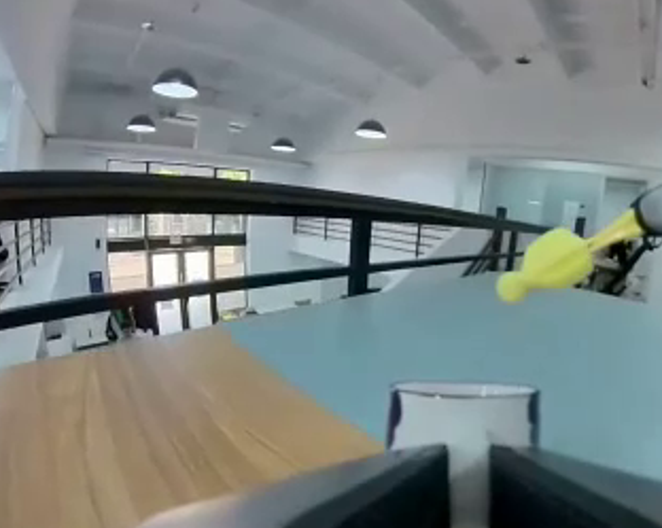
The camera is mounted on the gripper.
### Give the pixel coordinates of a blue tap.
I don't see any blue tap in this image.

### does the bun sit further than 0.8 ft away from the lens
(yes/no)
This image doesn't seem to have a bun in it.

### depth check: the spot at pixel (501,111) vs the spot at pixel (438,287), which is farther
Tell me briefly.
The spot at pixel (501,111), I'd say.

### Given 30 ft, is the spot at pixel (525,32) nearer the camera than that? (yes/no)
Yes.

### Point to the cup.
(463,423)

